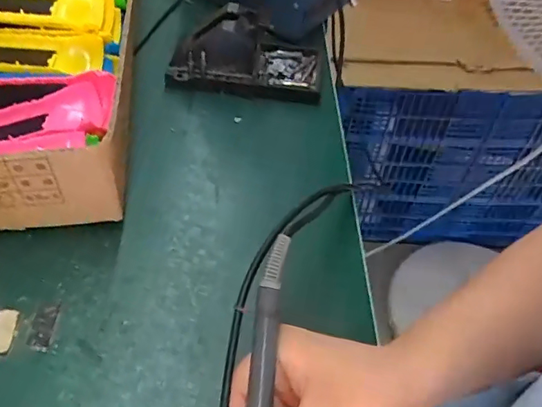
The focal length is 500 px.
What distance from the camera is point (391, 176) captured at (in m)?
1.11

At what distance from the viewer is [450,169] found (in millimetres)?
1088

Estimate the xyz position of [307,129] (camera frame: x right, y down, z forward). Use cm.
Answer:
(3.7, -7.7, 51.4)

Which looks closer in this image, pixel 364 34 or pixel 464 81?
pixel 464 81

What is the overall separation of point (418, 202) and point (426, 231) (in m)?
0.13

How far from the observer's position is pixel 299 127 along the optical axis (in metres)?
0.51

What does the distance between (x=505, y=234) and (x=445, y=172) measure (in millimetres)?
294

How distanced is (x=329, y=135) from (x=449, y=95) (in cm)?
45.5

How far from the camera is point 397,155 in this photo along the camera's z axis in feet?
3.46

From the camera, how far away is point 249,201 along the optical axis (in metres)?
0.44

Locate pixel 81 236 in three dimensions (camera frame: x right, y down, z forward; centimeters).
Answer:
(-15.4, 2.6, 40.1)

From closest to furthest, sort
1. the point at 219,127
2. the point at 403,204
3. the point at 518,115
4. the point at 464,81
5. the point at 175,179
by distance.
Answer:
the point at 175,179 < the point at 219,127 < the point at 464,81 < the point at 518,115 < the point at 403,204

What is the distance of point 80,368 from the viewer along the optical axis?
34.0 cm

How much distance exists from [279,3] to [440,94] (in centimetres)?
44.6

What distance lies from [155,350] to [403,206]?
929 mm

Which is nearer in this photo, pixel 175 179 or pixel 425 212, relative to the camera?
pixel 175 179

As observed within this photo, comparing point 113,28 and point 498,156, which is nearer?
point 113,28

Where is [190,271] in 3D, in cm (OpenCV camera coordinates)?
(-6.3, 5.1, 39.2)

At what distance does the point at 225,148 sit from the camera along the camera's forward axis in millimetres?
474

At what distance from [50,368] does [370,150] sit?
2.693ft

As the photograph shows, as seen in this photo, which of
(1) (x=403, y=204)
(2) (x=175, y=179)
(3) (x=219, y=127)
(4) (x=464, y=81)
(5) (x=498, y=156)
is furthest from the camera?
(1) (x=403, y=204)

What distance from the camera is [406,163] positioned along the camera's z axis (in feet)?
3.51

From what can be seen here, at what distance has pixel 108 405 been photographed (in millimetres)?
330
